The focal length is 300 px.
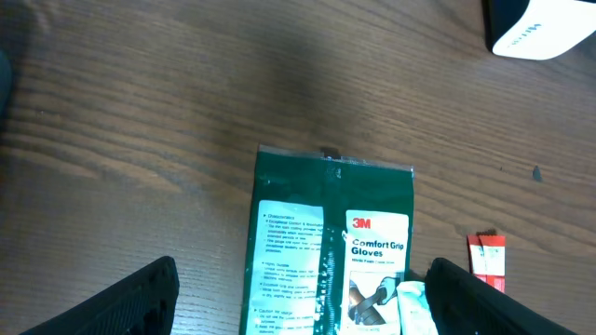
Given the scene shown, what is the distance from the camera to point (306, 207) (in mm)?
237

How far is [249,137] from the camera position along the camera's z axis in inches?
9.83

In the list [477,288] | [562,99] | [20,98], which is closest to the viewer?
[477,288]

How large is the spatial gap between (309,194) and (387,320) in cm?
11.5

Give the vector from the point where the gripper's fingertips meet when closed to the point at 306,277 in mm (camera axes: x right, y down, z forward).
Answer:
(6, 48, 131)

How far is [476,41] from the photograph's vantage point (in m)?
0.32

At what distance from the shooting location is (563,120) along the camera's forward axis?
329mm

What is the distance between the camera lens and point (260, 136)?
9.92 inches

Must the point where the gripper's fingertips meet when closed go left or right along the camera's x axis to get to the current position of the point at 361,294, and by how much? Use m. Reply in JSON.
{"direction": "right", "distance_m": 0.048}

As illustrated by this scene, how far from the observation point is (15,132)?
0.21m

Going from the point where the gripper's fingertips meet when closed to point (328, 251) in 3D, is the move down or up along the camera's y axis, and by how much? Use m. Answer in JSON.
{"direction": "down", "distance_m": 0.030}

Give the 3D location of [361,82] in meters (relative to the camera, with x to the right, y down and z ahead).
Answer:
(0.058, -0.080, 0.282)

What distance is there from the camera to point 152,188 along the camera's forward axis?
0.23 metres

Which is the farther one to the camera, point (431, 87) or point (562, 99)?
point (562, 99)

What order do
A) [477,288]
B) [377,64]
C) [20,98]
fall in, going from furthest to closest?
[377,64] → [20,98] → [477,288]

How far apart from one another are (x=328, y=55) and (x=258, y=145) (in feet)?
0.36

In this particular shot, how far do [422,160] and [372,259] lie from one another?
0.350ft

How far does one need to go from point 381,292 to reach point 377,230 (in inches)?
1.89

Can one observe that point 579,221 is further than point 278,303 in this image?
Yes

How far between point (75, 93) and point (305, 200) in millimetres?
193

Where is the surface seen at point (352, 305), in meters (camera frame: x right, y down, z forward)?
(0.040, 0.104, 0.228)

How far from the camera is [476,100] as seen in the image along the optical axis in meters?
0.31

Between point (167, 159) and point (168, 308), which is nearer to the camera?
point (168, 308)

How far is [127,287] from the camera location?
72 millimetres

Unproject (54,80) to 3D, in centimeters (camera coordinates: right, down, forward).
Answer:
(-18.5, -6.6, 22.5)

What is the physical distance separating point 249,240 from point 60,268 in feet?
0.42

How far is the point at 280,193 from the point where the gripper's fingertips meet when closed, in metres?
0.14
